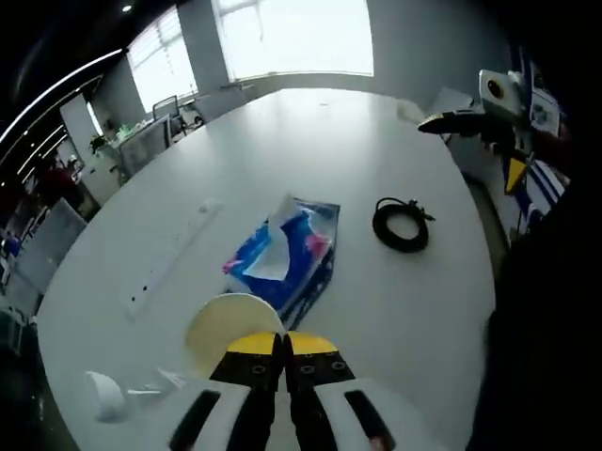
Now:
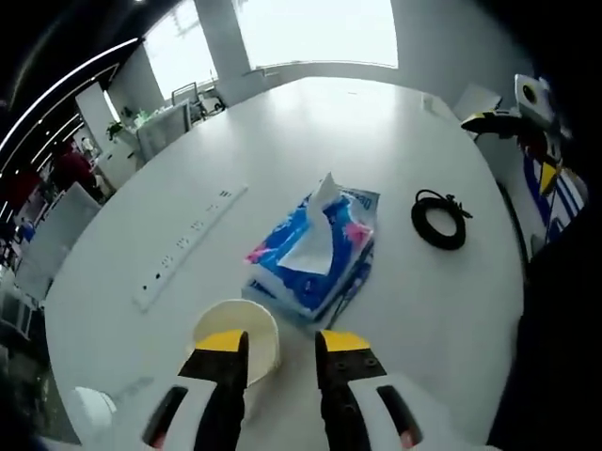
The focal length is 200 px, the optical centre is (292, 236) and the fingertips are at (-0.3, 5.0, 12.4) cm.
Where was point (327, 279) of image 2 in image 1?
[290, 285]
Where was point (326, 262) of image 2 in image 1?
[284, 271]
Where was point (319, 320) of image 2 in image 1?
[284, 321]
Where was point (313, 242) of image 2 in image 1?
[273, 254]
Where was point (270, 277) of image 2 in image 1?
[239, 285]
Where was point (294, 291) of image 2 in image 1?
[260, 296]
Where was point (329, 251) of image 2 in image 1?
[287, 261]
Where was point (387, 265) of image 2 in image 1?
[349, 270]
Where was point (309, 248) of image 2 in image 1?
[270, 259]
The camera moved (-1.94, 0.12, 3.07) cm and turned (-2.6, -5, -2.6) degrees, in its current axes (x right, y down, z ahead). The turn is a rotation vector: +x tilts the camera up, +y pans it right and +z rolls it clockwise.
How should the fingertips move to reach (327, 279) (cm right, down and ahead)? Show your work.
Same point in image 1: (290, 285)
Lens distortion: small
With the camera's turn undone = (290, 285) rotated by (2.6, 5, 2.6) degrees = (305, 276)
Shift in x = 305 - 327 = -22 px
Pixels from centre = 305 - 292 = 13 px
Depth = (focal length * move right - pixels from centre * move ahead) / shift = (200 * (-1.94) - 13 * 3.07) / (-22) = (-388 - 39.91) / (-22) = -427.91 / (-22) = 19.5 cm
Right of the camera = (x - centre x) * depth / focal length = (327 - 292) * 19.5 / 200 = 3.4 cm
Down from the camera = (y - centre y) * depth / focal length = (279 - 236) * 19.5 / 200 = 4.2 cm
From the fingertips = (right, down, depth) - fingertips = (3.4, 4.2, 19.5) - (-0.3, 5.0, 12.4) = (3.7, -0.8, 7.1) cm
Between the fingers? no
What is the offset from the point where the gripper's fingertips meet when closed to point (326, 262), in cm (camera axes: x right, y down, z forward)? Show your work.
Same point in image 1: (284, 271)
Lens distortion: small
With the camera's turn undone = (284, 271) rotated by (2.6, 5, 2.6) degrees = (300, 262)
Shift in x = 300 - 326 = -26 px
Pixels from centre = 300 - 292 = 8 px
Depth = (focal length * move right - pixels from centre * move ahead) / shift = (200 * (-1.94) - 8 * 3.07) / (-26) = (-388 - 24.56) / (-26) = -412.56 / (-26) = 15.9 cm
Right of the camera = (x - centre x) * depth / focal length = (326 - 292) * 15.9 / 200 = 2.7 cm
Down from the camera = (y - centre y) * depth / focal length = (262 - 236) * 15.9 / 200 = 2.1 cm
From the fingertips = (right, down, depth) - fingertips = (2.7, 2.1, 15.9) - (-0.3, 5.0, 12.4) = (3.0, -2.9, 3.5) cm
Between the fingers? no
